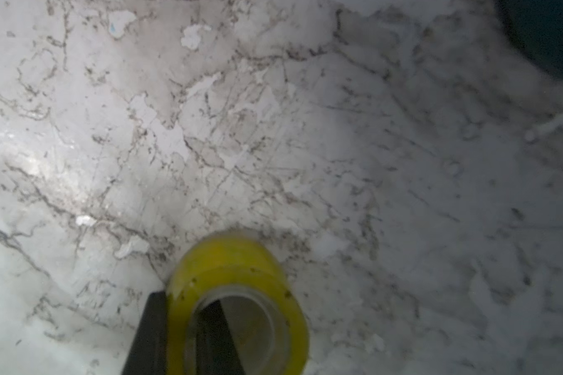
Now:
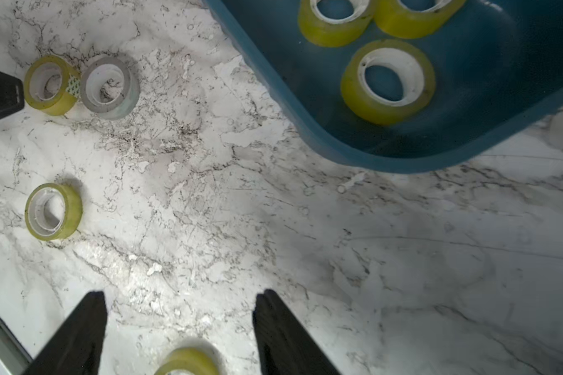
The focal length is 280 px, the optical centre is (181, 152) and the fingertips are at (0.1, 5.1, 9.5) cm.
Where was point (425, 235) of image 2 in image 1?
out of view
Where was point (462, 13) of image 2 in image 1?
out of view
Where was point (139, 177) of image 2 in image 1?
[109, 49]
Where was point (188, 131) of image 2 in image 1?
out of view
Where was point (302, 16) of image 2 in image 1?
out of view
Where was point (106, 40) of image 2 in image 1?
out of view
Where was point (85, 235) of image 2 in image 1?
out of view
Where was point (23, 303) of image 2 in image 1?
out of view
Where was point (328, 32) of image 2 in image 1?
out of view
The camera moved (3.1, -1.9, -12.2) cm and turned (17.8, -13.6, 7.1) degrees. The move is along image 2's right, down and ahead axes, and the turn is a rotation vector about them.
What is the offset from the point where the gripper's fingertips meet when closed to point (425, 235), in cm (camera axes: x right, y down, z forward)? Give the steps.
Same point in image 1: out of view, so can't triangulate
Estimated depth: about 16.9 cm
Right of the camera: about 14.8 cm
Down from the camera: about 4.7 cm
From the fingertips = (right, down, depth) - fingertips = (14.8, 4.7, 16.9) - (0.1, 5.1, 9.5) = (14.7, -0.4, 7.4) cm
Between the fingers? no
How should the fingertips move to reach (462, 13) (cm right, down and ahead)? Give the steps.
Same point in image 1: out of view, so can't triangulate
Estimated depth: about 18.1 cm
Right of the camera: about 18.3 cm
Down from the camera: about -8.4 cm
From the fingertips = (right, down, depth) - fingertips = (18.3, -8.4, 18.1) - (0.1, 5.1, 9.5) = (18.2, -13.5, 8.6) cm
Between the fingers? no
